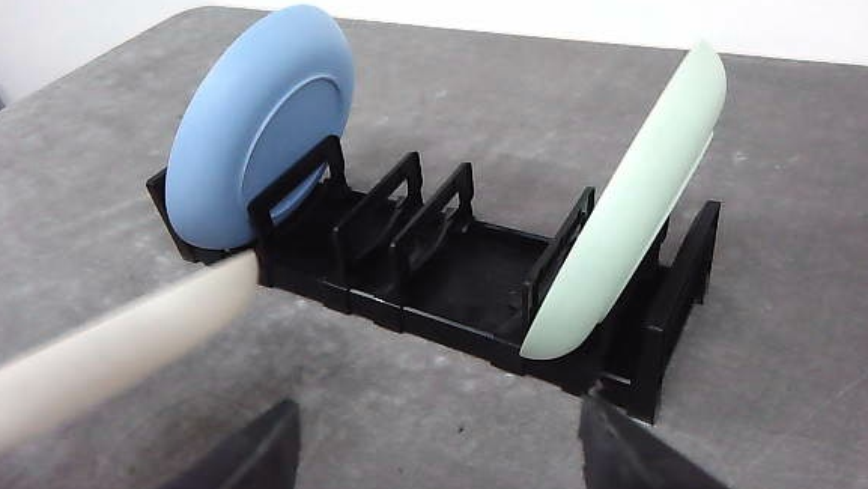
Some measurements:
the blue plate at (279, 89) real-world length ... 17.2cm
